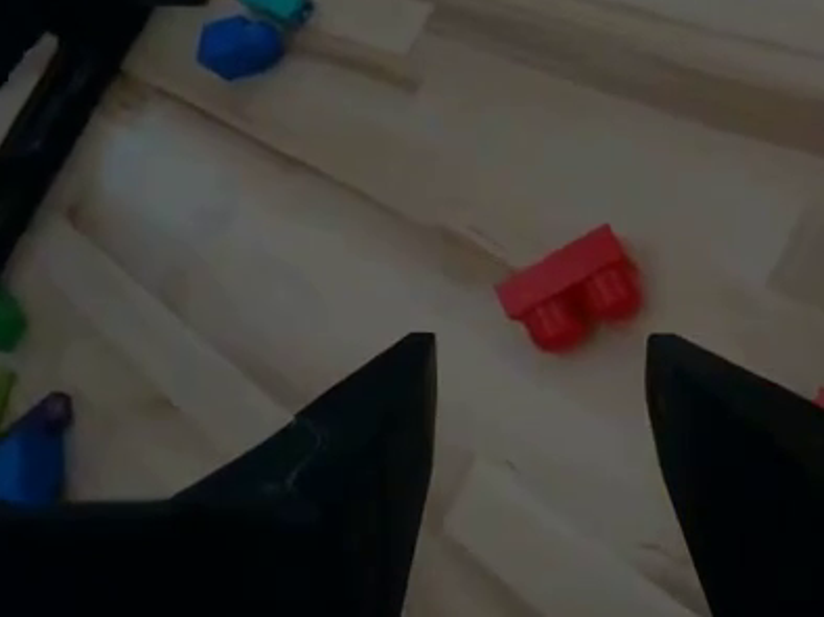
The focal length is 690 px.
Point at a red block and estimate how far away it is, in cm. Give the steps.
Position in the image: (576, 289)
Opposite edges: (523, 322), (631, 262)
Apparent size = sqrt((631 - 523)**2 + (322 - 262)**2) = 124 px
True size ~ 5.8 cm
Distance from the camera = focal length * true size / apparent size = 690 * 5.8 / 124 = 32.3 cm
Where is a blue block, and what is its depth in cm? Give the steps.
Position in the image: (241, 49)
Opposite edges: (197, 57), (282, 36)
Apparent size = sqrt((282 - 197)**2 + (57 - 36)**2) = 88 px
True size ~ 6.6 cm
Distance from the camera = focal length * true size / apparent size = 690 * 6.6 / 88 = 51.8 cm
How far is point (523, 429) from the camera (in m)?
0.342
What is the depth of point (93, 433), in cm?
48.5
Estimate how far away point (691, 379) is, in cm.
8.8
